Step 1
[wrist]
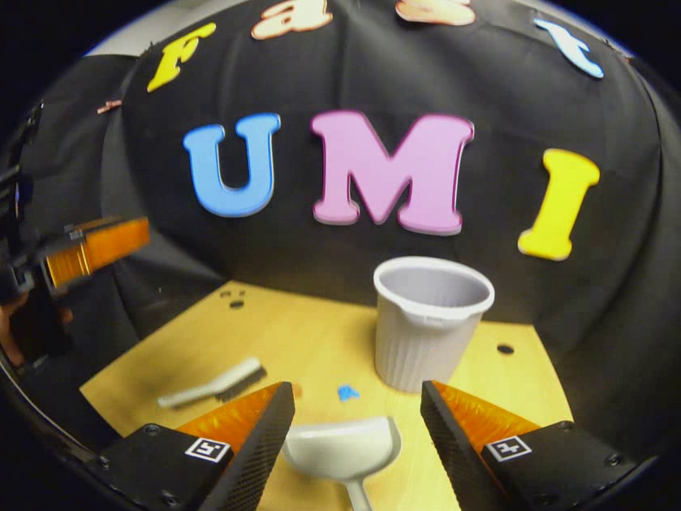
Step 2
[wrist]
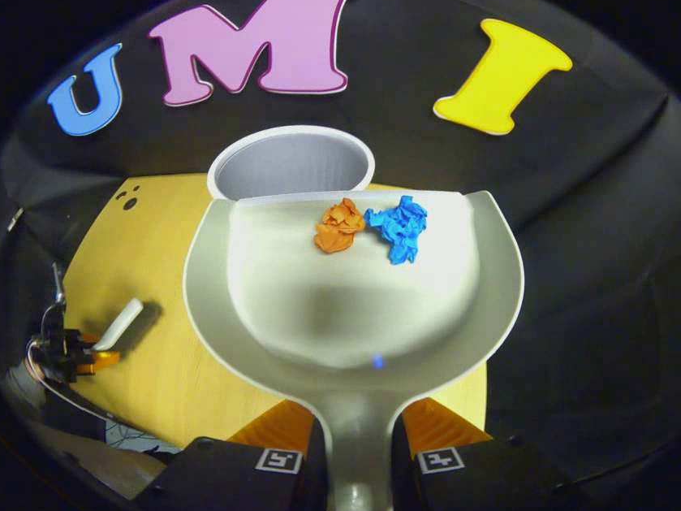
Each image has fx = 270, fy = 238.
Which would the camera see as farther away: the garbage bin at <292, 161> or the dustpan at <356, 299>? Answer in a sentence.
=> The garbage bin sits farther back.
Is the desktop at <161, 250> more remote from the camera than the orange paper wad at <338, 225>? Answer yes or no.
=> yes
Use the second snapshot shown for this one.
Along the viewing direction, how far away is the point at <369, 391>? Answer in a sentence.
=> It's 4.4 in away.
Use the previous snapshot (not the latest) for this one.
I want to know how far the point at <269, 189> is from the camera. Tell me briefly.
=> Roughly 24.2 in from the viewpoint.
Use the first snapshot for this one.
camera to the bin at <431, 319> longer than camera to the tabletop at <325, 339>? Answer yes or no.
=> no
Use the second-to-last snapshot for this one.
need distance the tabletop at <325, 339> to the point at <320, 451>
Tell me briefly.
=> approx 13.6 in
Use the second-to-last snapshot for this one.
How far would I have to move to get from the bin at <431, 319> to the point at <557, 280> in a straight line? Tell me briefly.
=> Roughly 19.0 in.
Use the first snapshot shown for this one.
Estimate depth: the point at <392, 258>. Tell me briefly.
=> 25.4 in, roughly.
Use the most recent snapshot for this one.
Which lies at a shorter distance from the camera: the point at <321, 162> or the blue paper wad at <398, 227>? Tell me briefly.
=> the blue paper wad at <398, 227>
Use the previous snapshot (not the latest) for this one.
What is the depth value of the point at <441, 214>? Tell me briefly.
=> Approximately 21.4 in.
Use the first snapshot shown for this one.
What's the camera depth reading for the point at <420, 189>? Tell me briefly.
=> About 20.8 in.
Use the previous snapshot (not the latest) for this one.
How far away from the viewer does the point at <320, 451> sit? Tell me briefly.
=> Roughly 12.0 in from the viewpoint.
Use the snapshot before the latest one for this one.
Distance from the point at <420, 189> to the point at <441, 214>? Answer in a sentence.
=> It comes to 3.1 in.
